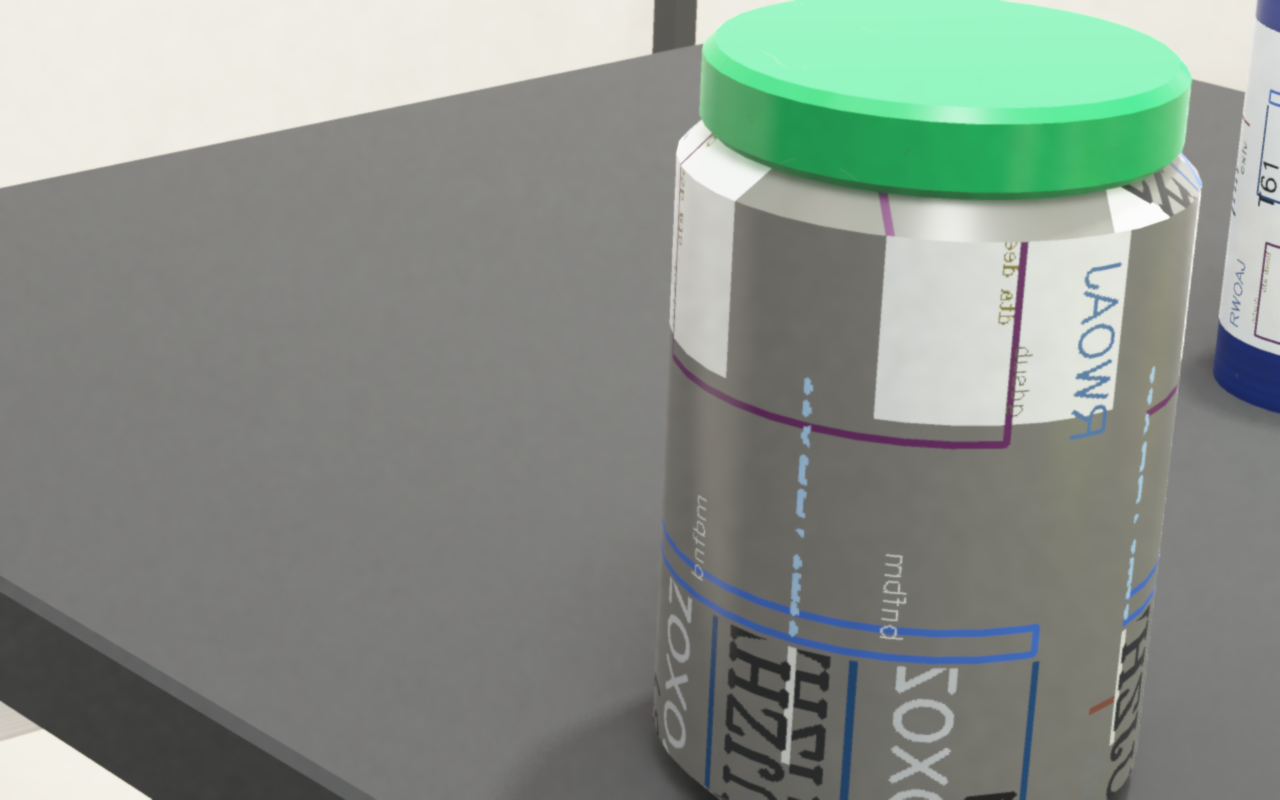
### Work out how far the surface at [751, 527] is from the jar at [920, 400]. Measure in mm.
39 millimeters

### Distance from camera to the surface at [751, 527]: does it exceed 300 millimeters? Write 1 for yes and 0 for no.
1

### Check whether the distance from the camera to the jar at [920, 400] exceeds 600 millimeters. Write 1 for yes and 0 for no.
0

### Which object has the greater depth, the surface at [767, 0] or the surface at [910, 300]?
The surface at [767, 0]

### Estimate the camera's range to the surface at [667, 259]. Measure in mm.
774 millimeters

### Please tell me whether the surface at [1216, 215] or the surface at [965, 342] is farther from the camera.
The surface at [1216, 215]

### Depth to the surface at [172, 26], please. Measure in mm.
3066 millimeters

